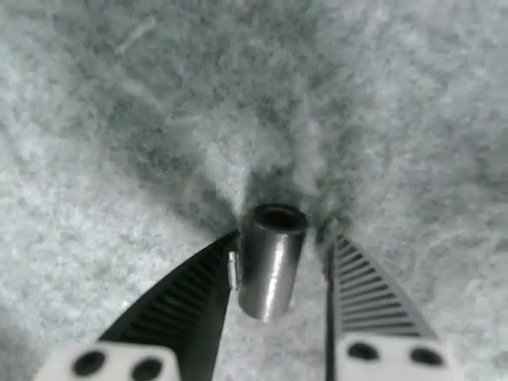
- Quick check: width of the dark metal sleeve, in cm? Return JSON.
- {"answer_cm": 2.0}
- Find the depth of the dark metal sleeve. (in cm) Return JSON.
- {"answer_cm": 10.9}
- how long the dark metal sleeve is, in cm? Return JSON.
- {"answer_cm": 3.9}
